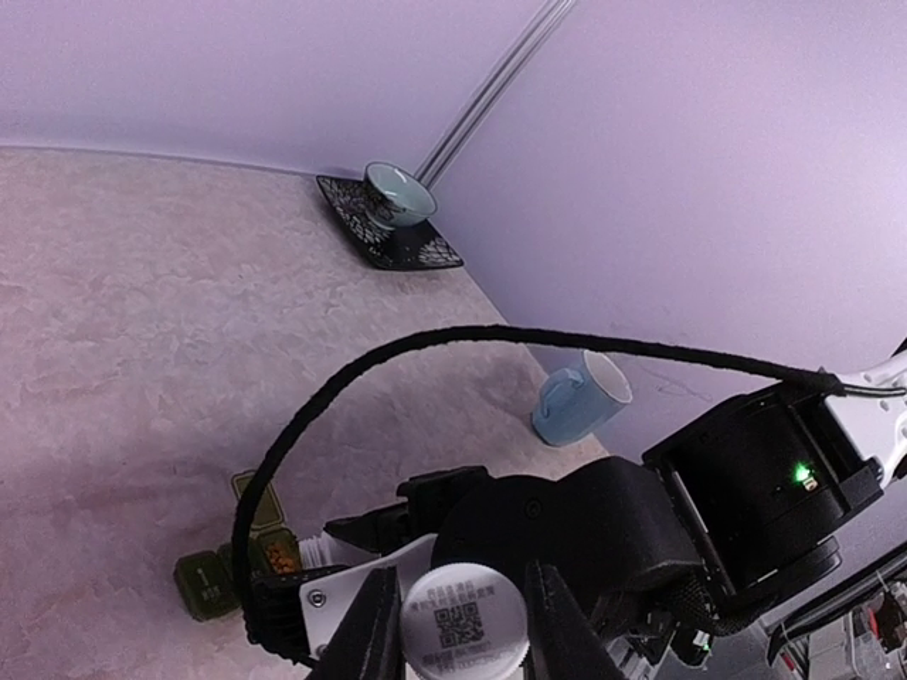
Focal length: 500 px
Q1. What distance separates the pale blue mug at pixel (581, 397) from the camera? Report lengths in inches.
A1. 21.8

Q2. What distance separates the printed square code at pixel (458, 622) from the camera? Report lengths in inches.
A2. 3.1

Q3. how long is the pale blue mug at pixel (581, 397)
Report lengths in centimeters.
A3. 12.9

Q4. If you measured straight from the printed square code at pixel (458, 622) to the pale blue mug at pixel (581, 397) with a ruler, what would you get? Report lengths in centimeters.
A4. 49.5

